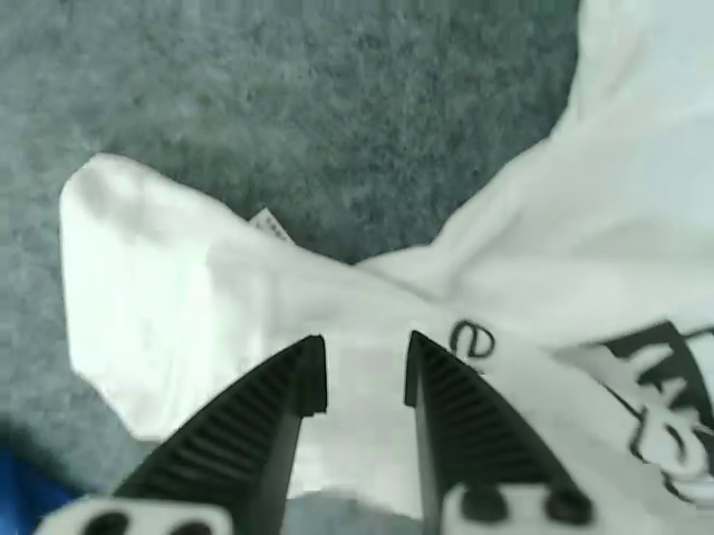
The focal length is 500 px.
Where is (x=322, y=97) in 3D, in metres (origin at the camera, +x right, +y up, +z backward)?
(-0.009, 0.050, -0.148)

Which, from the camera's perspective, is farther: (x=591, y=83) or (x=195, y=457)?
(x=591, y=83)

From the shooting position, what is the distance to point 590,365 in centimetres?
15.3

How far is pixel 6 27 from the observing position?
144mm

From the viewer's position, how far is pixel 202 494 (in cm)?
8.0

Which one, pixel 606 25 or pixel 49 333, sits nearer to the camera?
pixel 606 25

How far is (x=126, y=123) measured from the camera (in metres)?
0.149

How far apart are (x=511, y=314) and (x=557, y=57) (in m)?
0.075

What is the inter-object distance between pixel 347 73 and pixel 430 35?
2.6 cm

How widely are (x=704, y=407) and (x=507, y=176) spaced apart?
0.100 m

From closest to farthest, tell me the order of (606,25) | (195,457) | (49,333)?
(195,457) < (606,25) < (49,333)

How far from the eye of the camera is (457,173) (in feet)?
0.500

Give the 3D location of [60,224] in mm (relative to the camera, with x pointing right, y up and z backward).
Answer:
(-90, 14, -155)

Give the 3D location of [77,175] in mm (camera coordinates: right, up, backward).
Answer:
(-82, 28, -150)

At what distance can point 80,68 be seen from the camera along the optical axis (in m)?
0.146

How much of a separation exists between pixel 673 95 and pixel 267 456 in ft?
0.490

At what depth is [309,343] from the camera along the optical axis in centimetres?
12.6

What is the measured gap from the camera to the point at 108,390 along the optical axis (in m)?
0.164

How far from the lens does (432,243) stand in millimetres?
156

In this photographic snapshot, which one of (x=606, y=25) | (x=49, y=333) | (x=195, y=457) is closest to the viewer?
(x=195, y=457)

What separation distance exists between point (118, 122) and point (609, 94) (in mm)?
144

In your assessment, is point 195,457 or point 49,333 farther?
point 49,333
